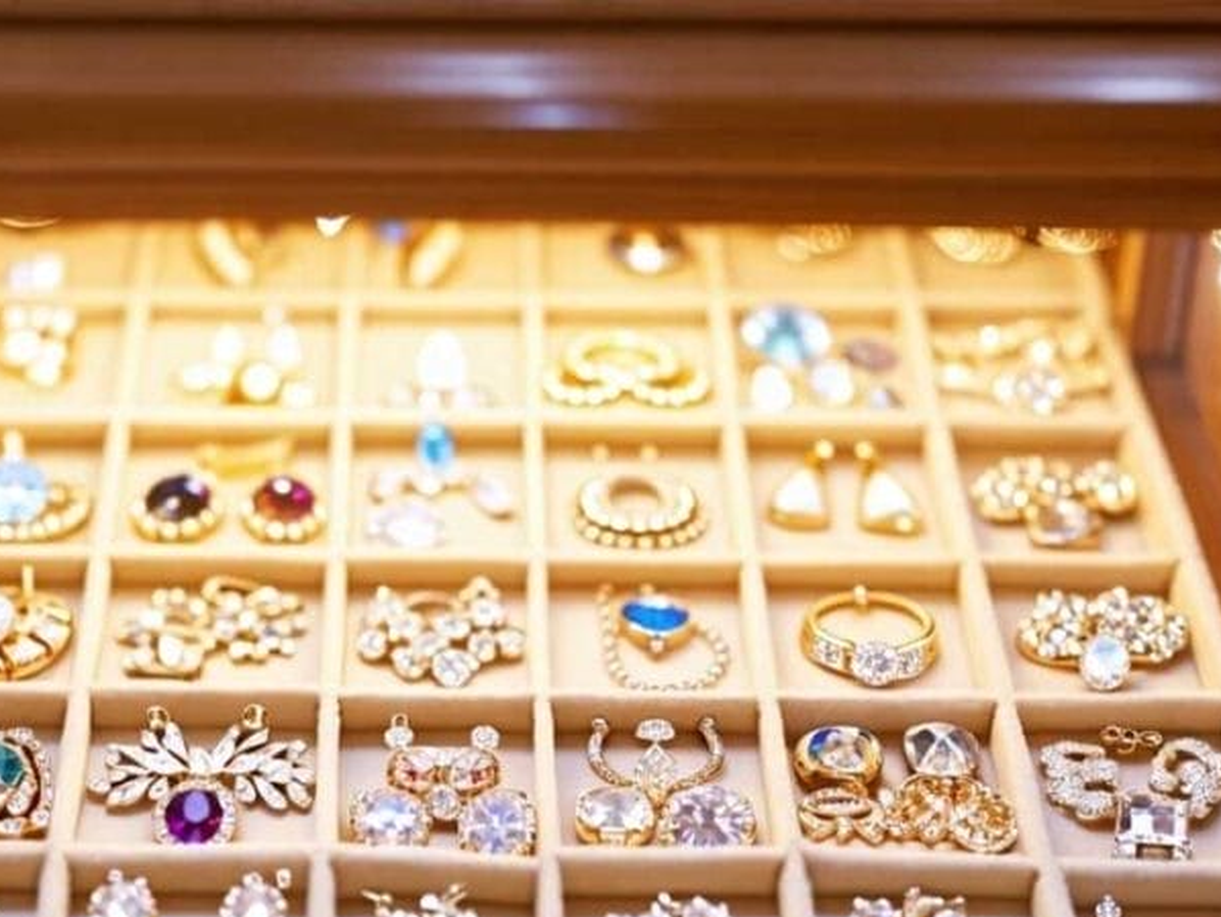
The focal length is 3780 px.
Seen from the camera, the gold band ring near (870, 650) lies at a depth of 571 millimetres.
The distance from the camera to pixel (409, 548) is 592 millimetres.
Pixel (785, 105) lies at roughly 471 millimetres from the camera.
Comparing how far pixel (21, 109) and pixel (1168, 480) are from the camera, the nearer is pixel (21, 109).
